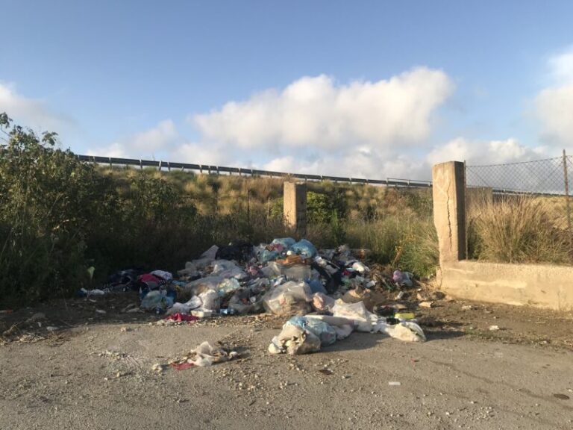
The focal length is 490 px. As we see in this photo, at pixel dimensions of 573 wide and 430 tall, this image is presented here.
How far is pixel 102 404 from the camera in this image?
4.05 m

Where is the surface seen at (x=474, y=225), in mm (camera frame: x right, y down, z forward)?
(3597, 192, 9367)

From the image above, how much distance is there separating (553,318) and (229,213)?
8.89 meters

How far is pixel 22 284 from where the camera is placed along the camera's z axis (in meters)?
7.70

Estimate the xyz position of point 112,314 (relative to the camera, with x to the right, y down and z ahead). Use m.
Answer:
(-2.71, 1.55, 7.62)

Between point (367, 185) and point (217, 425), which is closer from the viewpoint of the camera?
point (217, 425)

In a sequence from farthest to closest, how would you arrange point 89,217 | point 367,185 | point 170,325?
point 367,185 → point 89,217 → point 170,325

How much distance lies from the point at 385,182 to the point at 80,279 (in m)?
35.7

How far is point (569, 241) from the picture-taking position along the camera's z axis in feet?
26.7

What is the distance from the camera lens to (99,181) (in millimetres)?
10672

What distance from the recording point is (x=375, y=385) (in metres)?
4.46

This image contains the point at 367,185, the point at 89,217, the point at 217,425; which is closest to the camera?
the point at 217,425

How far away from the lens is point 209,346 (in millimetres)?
5387

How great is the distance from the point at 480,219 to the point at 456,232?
0.69 metres

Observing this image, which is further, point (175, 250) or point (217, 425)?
point (175, 250)

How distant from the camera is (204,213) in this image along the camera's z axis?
1443cm

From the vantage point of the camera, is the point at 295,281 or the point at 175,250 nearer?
the point at 295,281

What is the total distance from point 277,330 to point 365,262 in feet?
16.2

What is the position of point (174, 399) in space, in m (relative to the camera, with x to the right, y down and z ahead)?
(-0.94, 1.56, 4.14)

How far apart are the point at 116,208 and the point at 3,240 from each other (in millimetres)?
3117

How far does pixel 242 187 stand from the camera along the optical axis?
28.3 metres

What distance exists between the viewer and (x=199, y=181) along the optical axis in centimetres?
2764

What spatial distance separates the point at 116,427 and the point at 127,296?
5.30m
